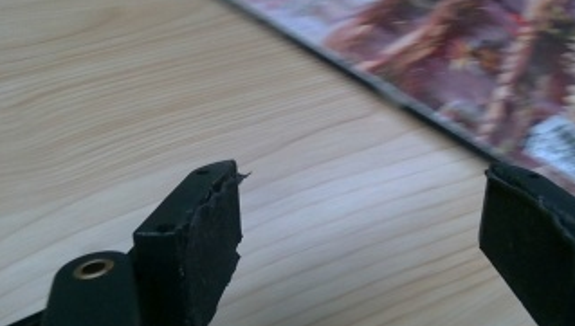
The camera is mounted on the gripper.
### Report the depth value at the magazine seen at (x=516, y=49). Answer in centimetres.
18.9

